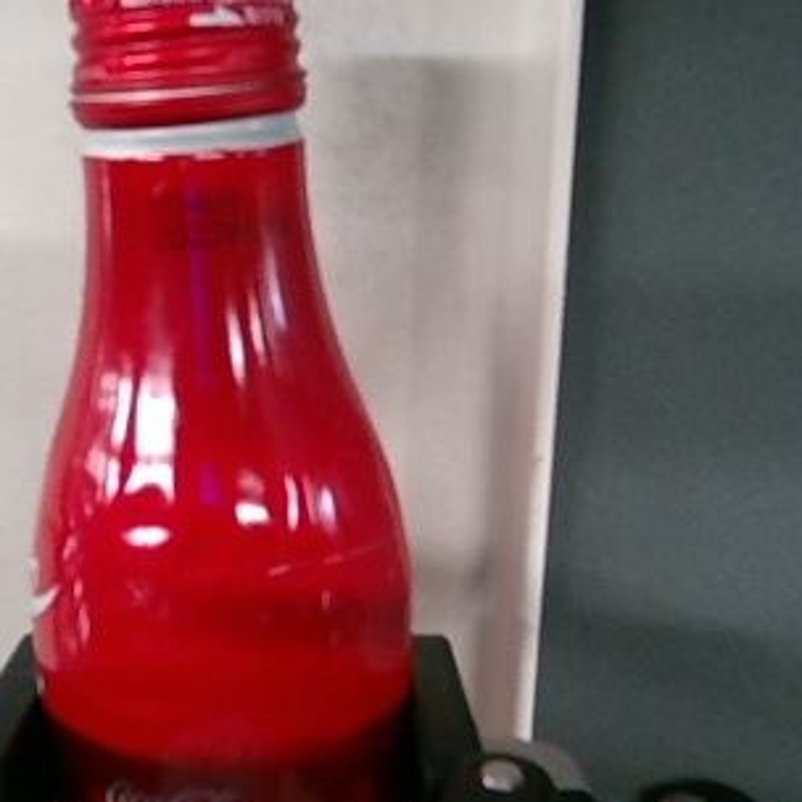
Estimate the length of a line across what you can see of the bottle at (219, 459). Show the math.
Actual span ≈ 4.2 cm
Opposite edges: (51, 459), (383, 459)
Span in the image = 383 - 51 = 332 px
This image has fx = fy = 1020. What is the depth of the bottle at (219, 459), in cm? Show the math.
Distance from the camera = focal length * actual span / span in the image = 1020 * 4.2 / 332 = 12.9 cm
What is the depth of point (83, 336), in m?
0.13
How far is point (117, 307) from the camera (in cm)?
12.1
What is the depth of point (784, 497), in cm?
18.4
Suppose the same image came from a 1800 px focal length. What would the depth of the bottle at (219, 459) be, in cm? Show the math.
Distance from the camera = focal length * actual span / span in the image = 1800 * 4.2 / 332 = 22.8 cm
